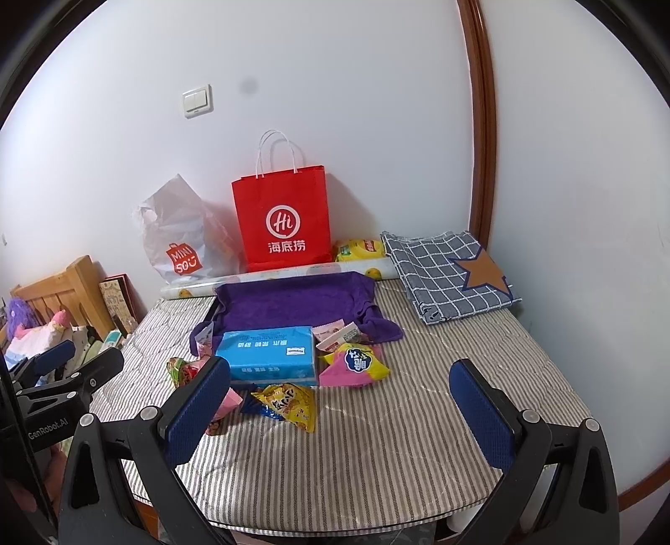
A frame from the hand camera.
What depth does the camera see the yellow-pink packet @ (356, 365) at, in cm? 33.7 centimetres
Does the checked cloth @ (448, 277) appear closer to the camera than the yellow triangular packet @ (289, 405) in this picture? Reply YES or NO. NO
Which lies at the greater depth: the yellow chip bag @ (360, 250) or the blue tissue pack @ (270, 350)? the yellow chip bag
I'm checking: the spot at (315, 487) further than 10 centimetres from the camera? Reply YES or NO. YES
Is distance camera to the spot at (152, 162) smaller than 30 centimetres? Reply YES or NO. NO
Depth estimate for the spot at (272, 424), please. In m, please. 0.310 metres
